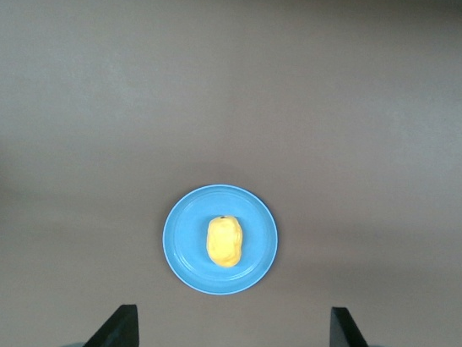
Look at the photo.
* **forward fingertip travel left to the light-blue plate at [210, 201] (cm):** 41.4
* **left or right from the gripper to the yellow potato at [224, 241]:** left
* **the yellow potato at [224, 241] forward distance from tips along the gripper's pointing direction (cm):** 37.1
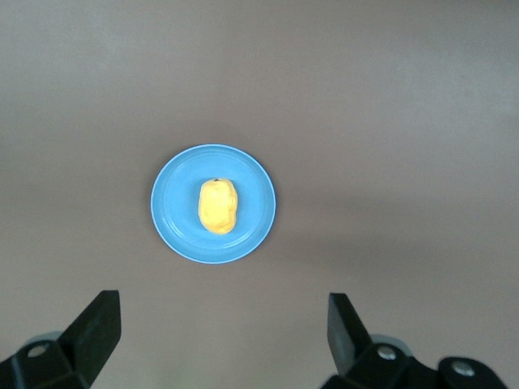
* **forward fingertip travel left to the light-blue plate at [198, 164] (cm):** 41.1
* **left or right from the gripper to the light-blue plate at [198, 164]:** left
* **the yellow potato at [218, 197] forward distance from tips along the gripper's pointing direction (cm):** 37.2
